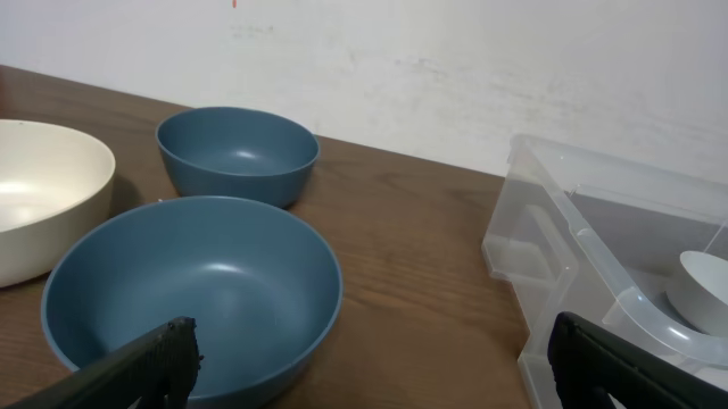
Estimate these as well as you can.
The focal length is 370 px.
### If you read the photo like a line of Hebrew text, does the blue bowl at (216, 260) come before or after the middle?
after

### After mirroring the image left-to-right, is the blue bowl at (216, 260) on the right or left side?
right

